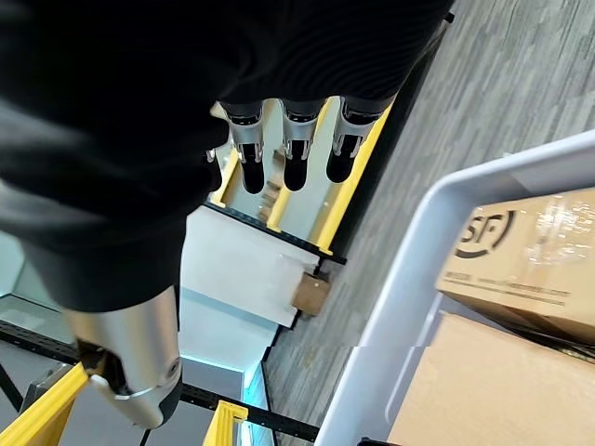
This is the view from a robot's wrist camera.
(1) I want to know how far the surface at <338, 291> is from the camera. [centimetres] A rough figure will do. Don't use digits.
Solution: One hundred fifty-one centimetres.
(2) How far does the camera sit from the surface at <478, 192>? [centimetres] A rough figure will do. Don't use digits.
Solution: Thirty-five centimetres.
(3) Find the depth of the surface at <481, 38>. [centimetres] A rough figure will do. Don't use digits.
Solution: One hundred thirteen centimetres.
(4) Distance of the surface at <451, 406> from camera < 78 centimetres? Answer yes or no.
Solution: Yes.
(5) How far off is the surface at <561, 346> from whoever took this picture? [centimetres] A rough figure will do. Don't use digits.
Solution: Twenty-six centimetres.
